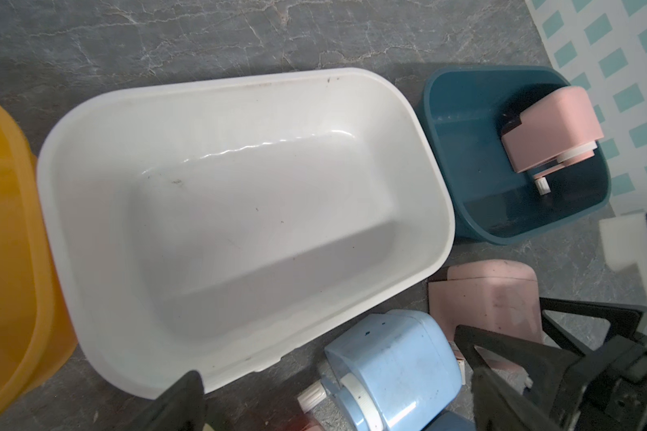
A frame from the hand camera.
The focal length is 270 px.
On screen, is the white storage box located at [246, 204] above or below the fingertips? above
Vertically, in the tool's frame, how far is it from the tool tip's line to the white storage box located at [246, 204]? up 0.8 cm
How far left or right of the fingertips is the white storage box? left 7.3 cm
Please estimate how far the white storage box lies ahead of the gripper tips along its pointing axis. about 15.0 cm
